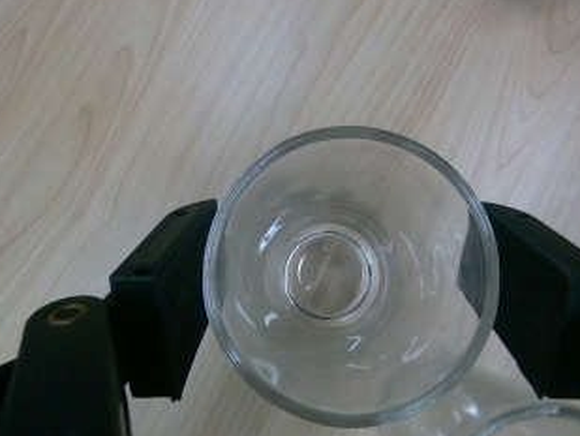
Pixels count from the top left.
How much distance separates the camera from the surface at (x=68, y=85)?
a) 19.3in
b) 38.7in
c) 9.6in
c)
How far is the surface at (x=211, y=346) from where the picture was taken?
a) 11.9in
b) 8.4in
b)
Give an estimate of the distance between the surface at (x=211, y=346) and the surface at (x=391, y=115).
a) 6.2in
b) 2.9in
a)
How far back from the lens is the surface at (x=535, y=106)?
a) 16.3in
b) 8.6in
b)
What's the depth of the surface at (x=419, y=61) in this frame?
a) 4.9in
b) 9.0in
b)
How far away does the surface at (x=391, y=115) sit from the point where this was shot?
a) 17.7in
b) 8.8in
b)
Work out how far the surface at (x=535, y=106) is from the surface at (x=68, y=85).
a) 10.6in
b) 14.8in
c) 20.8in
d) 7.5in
a)
